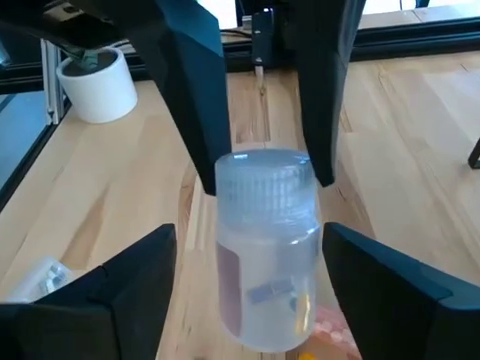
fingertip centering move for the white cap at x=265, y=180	0.0 centimetres to the right / 2.5 centimetres up
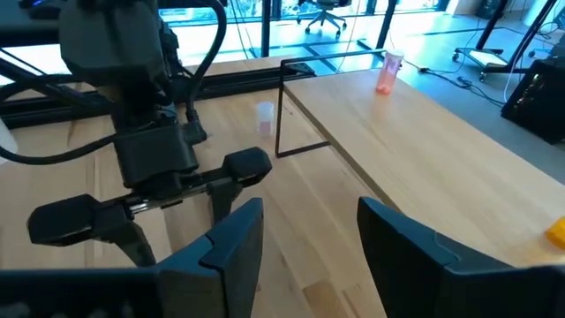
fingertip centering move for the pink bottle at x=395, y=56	13.3 centimetres to the right / 5.1 centimetres up
